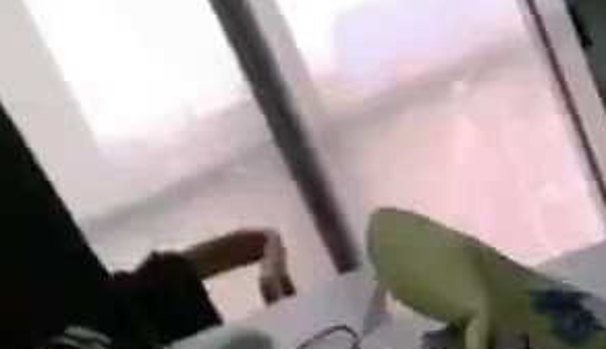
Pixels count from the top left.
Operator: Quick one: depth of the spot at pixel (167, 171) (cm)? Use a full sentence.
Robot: From the lens, the spot at pixel (167, 171) is about 198.9 cm away.
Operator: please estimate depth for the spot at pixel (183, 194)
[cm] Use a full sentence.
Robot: The distance between the lens and the spot at pixel (183, 194) is 199.5 cm.
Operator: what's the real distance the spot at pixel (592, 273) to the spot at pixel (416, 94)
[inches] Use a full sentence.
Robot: As the crow flies, the spot at pixel (592, 273) to the spot at pixel (416, 94) is 48.5 in.
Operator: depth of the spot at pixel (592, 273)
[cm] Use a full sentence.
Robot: The distance between the lens and the spot at pixel (592, 273) is 53.9 cm.
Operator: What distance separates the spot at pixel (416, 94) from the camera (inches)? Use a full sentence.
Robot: In this image, the depth of the spot at pixel (416, 94) is roughly 68.4 in.
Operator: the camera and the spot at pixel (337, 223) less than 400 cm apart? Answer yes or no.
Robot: yes
